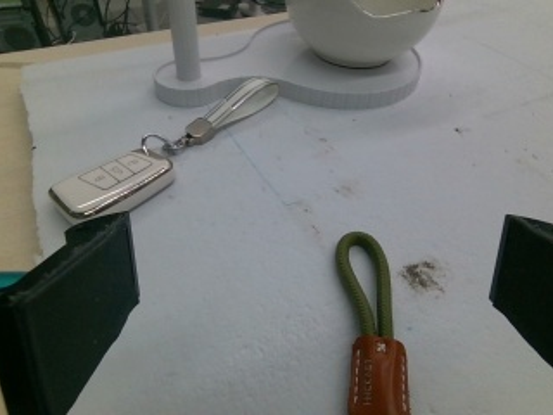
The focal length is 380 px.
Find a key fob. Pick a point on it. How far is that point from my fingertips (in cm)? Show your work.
Where the fingertips would meet: pixel (308, 232), depth ≈ 11.4 cm
Key fob: pixel (113, 187), depth ≈ 21.5 cm
Ahead = object depth - fingertip depth = 21.5 - 11.4 = 10.1 cm
Right of the fingertips ≈ -10.4 cm
Down from the fingertips ≈ -1.9 cm
Straight-line distance = sqrt(ahead^2 + right^2 + down^2) = sqrt(10.1^2 + (-10.4)^2 + (-1.9)^2) = 14.6 cm
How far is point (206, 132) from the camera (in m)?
0.27
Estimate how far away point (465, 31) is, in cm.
45.4
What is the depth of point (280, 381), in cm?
16.2
